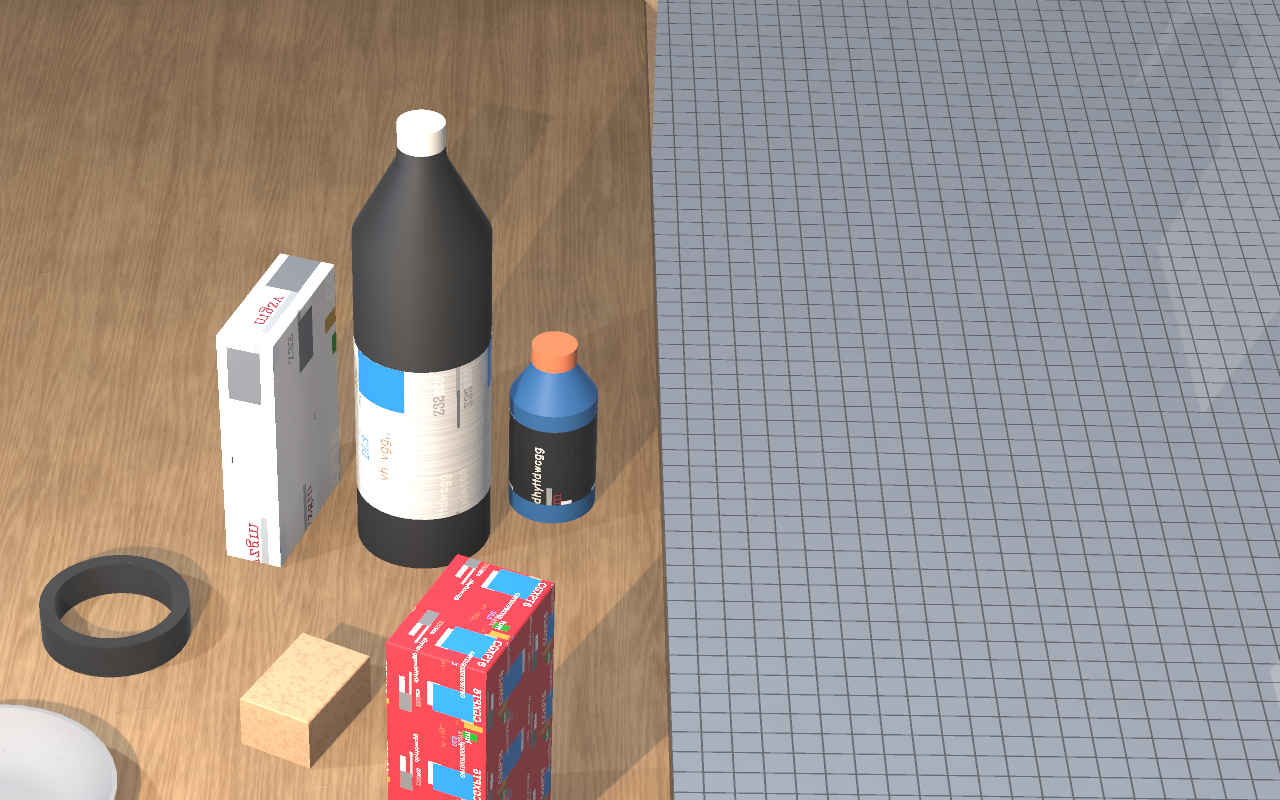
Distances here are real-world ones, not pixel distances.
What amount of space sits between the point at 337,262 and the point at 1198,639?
3.453ft

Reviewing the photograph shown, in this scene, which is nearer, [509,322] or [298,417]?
[298,417]

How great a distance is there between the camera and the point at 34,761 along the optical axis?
2004 millimetres

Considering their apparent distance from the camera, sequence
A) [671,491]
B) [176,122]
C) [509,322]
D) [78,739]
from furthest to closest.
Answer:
1. [671,491]
2. [176,122]
3. [509,322]
4. [78,739]

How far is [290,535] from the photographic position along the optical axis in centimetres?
218.4

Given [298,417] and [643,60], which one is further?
[643,60]

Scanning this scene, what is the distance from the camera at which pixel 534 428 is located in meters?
2.187

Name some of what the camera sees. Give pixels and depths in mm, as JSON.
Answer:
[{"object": "box", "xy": [305, 700], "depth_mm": 2014}]

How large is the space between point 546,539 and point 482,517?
0.050m

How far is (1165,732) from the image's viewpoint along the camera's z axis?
9.949ft

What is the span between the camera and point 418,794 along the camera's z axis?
6.244ft

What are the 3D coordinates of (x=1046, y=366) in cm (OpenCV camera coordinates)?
(42.8, -3.5, 351.5)

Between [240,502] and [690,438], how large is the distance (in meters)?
1.268

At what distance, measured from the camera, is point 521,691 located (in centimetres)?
189.3

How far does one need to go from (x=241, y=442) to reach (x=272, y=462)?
23 millimetres

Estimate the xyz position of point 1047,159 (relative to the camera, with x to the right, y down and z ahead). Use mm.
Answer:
(472, -279, 3868)

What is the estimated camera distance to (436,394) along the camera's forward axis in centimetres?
210.6

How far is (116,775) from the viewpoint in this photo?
6.452 feet
